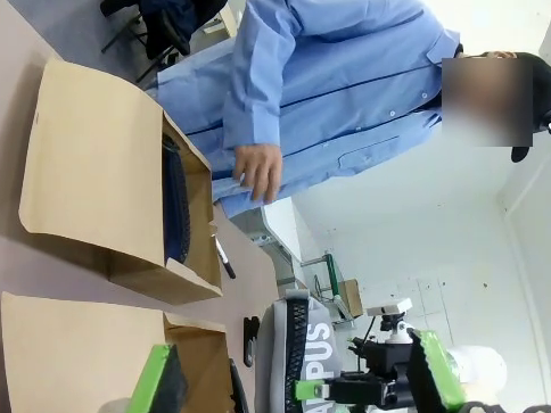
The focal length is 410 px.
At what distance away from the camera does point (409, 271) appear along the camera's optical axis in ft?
12.76

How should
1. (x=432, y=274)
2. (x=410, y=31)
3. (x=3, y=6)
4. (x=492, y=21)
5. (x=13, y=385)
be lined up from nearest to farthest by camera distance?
(x=13, y=385)
(x=3, y=6)
(x=410, y=31)
(x=492, y=21)
(x=432, y=274)

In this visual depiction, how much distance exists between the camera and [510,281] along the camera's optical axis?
357.7cm

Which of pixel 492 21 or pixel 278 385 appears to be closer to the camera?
pixel 278 385

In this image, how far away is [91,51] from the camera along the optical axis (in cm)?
188.8

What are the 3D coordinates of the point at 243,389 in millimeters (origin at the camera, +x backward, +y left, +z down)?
(-748, 65, 355)

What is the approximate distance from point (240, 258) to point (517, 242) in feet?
12.52

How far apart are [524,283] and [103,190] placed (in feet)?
13.61

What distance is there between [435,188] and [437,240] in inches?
21.12

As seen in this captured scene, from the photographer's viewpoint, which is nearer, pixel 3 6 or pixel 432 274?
pixel 3 6

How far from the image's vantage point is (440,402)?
96mm

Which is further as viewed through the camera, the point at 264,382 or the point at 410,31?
the point at 410,31

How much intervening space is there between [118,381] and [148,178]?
0.808ft

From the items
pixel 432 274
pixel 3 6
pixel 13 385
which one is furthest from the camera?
pixel 432 274

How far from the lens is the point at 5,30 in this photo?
37.4 centimetres

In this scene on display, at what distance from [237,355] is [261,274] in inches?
13.72

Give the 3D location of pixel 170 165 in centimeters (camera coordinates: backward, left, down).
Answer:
(-61.5, 16.0, -6.3)

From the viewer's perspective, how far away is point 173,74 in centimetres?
79.9

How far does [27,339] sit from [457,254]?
162.08 inches

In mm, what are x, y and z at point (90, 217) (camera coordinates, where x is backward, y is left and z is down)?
(-393, 188, 10)

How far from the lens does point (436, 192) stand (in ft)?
12.94

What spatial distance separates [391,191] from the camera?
12.877 feet

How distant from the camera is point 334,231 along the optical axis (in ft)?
14.15
